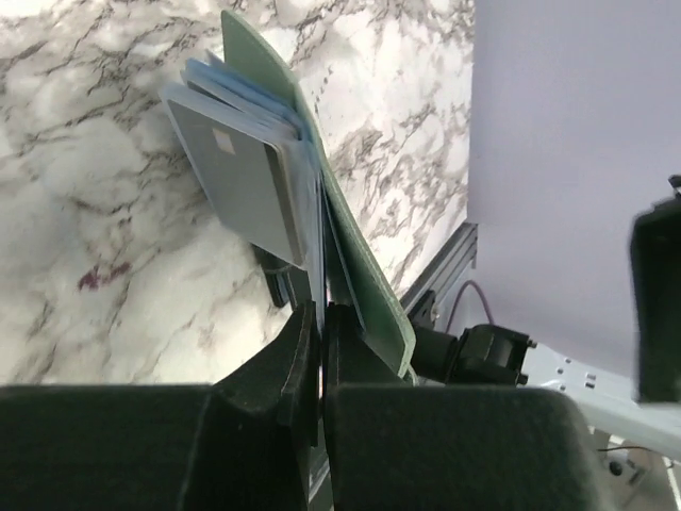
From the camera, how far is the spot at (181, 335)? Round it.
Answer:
Roughly 24 cm from the viewpoint.
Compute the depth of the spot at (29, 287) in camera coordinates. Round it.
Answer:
17 cm.
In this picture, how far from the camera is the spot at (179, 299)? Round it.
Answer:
Maybe 23 cm.
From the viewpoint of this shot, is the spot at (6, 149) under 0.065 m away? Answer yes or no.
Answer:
no
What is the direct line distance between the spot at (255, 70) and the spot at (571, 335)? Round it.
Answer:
About 77 cm, straight-line.
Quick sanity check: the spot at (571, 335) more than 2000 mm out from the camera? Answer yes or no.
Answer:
no
